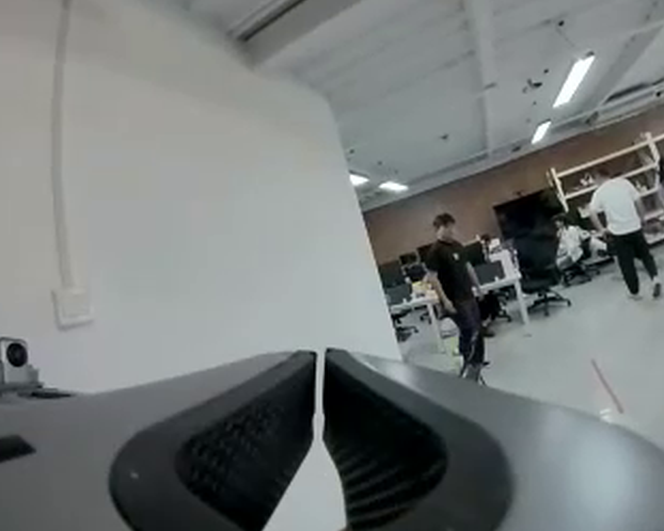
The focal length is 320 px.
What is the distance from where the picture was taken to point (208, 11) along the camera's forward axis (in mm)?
1212

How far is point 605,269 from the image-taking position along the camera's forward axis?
487.6 centimetres

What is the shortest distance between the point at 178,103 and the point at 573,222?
5968 mm

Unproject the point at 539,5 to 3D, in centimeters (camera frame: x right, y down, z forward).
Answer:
(157.3, -183.3, 163.4)

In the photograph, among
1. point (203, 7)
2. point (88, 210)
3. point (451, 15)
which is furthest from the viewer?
point (451, 15)

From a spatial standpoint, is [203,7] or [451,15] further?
[451,15]

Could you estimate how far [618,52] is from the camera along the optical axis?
252.7 centimetres

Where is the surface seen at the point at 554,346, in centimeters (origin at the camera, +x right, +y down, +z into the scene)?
(243.7, 99.5, 324.4)

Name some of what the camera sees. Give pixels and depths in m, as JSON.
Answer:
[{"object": "ceiling lights", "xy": [575, 79], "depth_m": 2.208}, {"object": "white wall", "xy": [178, 148], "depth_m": 1.042}]

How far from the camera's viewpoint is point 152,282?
893mm

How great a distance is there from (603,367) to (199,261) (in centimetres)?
328.0

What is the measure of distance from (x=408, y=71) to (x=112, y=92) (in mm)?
2277

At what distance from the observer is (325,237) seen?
1858 mm

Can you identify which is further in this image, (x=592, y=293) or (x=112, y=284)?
(x=592, y=293)

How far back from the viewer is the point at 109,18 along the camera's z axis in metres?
0.795

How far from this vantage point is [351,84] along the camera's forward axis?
232.2 centimetres

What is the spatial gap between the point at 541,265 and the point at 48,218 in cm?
540.3

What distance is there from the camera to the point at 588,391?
2225mm
